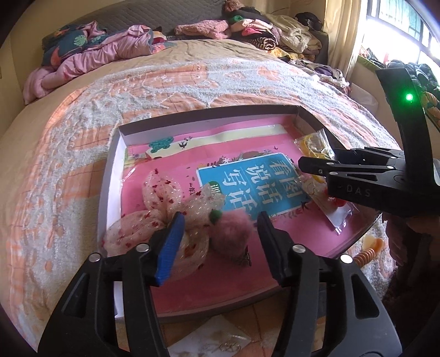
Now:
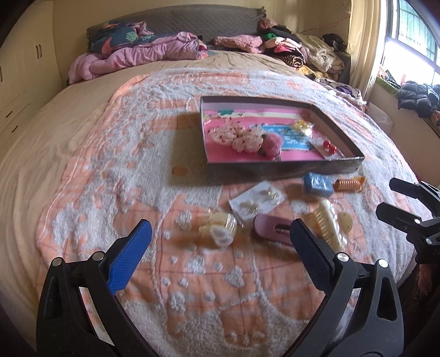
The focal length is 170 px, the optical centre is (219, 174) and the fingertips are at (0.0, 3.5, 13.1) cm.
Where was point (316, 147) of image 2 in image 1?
[313, 198]
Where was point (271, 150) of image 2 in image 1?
[229, 253]
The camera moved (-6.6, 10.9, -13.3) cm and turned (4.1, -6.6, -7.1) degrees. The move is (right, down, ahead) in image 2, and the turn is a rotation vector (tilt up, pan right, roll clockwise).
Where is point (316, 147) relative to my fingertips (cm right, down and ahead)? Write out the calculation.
In image 1: (313, 198)
Lens distortion: too large to triangulate
Depth by eye ≈ 28.9 cm
Right of the camera ≈ 19.0 cm
Down from the camera ≈ -5.3 cm
Offset = (right, down, depth) − fingertips = (19.0, -5.3, 28.9) − (0.0, 3.5, 13.1) = (19.0, -8.8, 15.8) cm
Would closing now pinch that exact spot? no
